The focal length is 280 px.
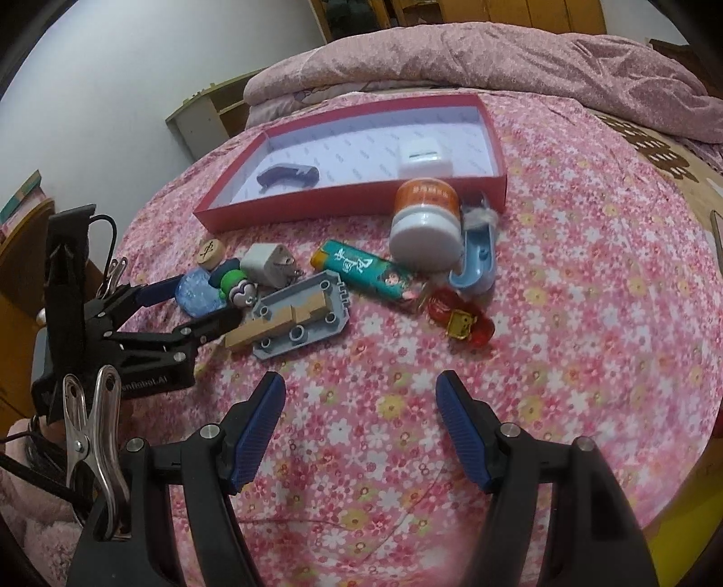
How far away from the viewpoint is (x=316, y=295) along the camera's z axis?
0.528 feet

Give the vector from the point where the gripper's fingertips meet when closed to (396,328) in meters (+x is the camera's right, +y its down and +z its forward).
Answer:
(0.018, -0.023, 0.020)

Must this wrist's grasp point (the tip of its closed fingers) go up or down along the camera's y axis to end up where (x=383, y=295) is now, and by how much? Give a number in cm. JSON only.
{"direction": "up", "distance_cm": 4.1}

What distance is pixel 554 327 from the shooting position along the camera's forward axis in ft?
0.391

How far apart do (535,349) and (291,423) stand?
134 millimetres

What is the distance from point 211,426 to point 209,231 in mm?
250

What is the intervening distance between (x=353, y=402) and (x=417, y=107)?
30.3 centimetres

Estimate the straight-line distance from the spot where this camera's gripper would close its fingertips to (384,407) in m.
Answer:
0.018

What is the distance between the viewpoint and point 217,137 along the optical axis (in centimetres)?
119.1

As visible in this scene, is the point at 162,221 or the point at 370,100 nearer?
the point at 162,221

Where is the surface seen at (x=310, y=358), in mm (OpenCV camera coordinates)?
(-30, 32, 156)

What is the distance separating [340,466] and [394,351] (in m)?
0.066

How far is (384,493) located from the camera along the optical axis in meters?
0.107

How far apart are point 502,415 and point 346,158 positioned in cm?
25.9

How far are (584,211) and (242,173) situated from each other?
352 mm

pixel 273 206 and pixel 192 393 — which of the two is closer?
pixel 192 393

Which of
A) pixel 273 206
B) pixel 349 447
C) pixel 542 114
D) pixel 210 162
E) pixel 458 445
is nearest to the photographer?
pixel 458 445

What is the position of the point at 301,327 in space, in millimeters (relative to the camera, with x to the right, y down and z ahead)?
(-35, 14, 159)

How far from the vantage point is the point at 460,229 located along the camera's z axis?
142mm

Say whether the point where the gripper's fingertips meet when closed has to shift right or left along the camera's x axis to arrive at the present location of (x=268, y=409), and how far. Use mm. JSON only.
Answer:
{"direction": "left", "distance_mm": 36}

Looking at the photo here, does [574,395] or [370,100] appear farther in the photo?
[370,100]

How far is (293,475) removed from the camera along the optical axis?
123 millimetres

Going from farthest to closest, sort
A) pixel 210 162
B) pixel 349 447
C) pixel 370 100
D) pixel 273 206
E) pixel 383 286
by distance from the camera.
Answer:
pixel 210 162 → pixel 370 100 → pixel 273 206 → pixel 383 286 → pixel 349 447

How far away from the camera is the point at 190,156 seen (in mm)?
1316

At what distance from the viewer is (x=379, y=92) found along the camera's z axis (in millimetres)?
584

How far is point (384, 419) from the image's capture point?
0.127 m

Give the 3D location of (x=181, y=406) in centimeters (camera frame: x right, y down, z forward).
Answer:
(-13.2, 7.5, 16.2)
